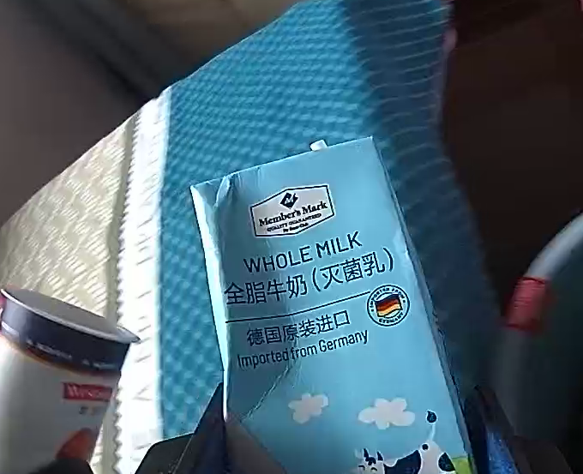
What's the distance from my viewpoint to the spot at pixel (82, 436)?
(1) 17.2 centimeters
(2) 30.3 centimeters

1

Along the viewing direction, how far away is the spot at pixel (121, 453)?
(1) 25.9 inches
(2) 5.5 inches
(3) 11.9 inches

3

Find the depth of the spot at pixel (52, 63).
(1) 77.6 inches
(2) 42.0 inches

2

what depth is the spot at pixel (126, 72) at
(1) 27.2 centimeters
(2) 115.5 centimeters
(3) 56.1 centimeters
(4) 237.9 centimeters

2

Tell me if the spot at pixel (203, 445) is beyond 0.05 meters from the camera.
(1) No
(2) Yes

2

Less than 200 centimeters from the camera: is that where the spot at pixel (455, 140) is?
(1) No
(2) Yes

2

